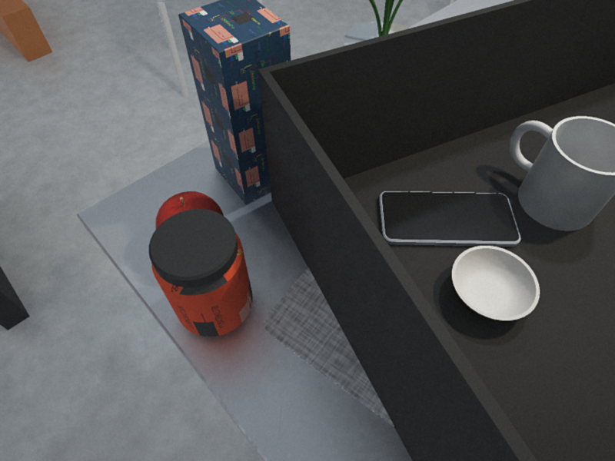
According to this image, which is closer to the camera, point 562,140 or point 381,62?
point 381,62

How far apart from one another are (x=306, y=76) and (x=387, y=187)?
179 mm

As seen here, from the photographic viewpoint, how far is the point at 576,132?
0.466 metres

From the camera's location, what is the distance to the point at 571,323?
1.356 ft

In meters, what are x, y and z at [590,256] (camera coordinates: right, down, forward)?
(0.291, 0.027, 0.456)

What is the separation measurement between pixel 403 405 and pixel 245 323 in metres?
0.165

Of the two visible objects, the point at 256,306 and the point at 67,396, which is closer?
the point at 256,306

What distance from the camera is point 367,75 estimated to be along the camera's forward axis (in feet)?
1.358

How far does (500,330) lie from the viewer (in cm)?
40.9

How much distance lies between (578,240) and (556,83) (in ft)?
0.723

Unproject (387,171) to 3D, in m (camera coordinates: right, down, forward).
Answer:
(0.095, -0.070, 0.526)

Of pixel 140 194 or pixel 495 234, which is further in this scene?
pixel 140 194

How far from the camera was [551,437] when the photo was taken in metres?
0.356

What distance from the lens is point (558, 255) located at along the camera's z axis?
45.7 centimetres

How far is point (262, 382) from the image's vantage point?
1.262 feet

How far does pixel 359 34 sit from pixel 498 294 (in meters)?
0.349

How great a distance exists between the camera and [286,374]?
1.274 feet
